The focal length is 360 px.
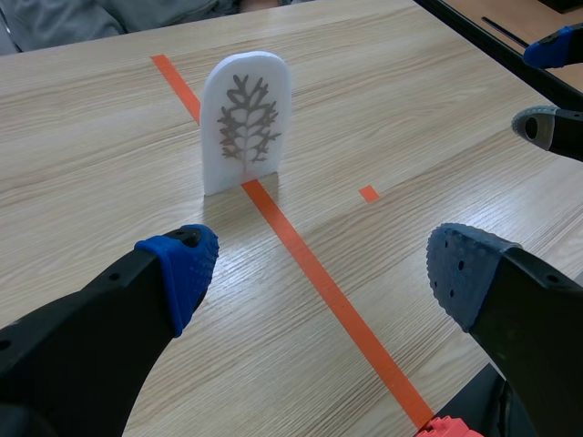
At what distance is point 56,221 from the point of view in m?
0.339

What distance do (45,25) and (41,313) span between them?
0.732 m

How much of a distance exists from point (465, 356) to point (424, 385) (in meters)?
0.053

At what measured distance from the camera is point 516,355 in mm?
87

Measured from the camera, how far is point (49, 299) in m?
0.300

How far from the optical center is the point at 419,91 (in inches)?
21.69

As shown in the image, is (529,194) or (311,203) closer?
(311,203)

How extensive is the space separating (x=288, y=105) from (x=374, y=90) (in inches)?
9.75

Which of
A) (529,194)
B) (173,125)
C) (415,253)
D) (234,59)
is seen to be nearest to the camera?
(234,59)

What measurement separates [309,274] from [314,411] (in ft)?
0.398

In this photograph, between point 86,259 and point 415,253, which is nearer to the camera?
point 86,259

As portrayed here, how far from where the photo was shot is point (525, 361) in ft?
0.278

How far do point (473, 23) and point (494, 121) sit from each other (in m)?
0.322

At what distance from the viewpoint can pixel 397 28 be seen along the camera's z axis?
645 millimetres

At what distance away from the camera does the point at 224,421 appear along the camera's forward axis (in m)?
0.272

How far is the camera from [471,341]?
34.1 centimetres

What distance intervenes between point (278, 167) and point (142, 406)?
0.268 meters

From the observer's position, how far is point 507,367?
0.297 ft

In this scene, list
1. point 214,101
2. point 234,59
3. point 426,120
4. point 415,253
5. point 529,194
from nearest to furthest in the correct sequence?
point 234,59 → point 214,101 → point 415,253 → point 529,194 → point 426,120

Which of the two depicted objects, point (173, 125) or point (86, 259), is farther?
point (173, 125)

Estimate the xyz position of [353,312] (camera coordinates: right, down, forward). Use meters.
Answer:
(0.056, 0.082, 0.337)

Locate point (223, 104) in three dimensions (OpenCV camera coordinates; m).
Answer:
(-0.060, -0.103, 0.302)

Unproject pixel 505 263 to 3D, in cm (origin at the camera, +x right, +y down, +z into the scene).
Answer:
(5.3, 1.0, 8.9)
